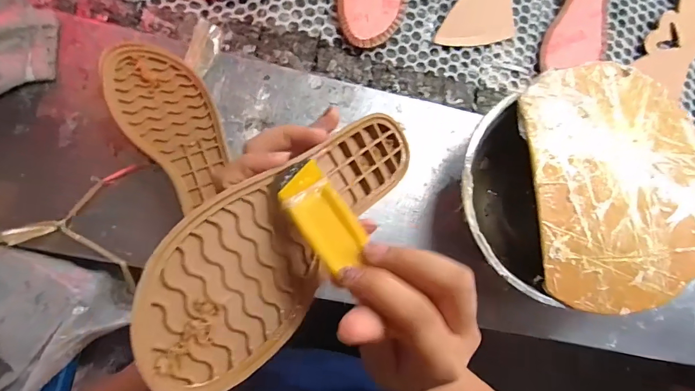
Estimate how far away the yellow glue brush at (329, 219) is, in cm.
22.7
